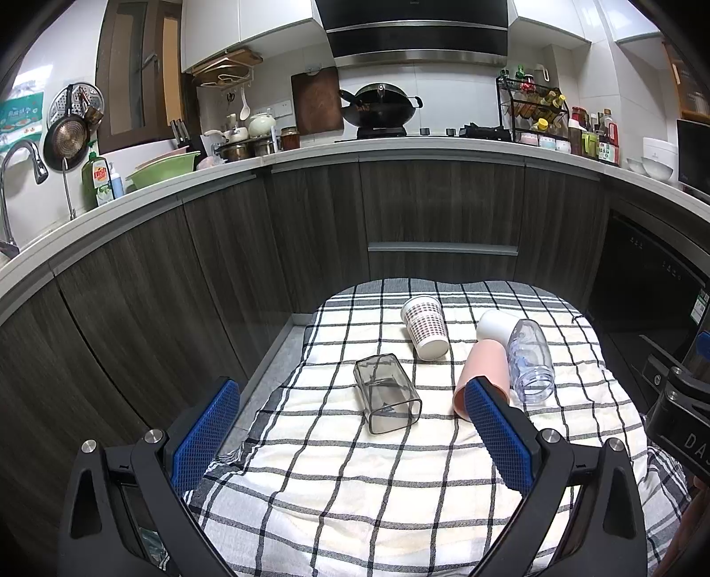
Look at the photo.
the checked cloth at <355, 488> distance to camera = 256 mm.
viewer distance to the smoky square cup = 312 mm.
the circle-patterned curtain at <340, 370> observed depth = Not in frame.
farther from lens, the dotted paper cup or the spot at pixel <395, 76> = The spot at pixel <395, 76>.
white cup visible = YES.
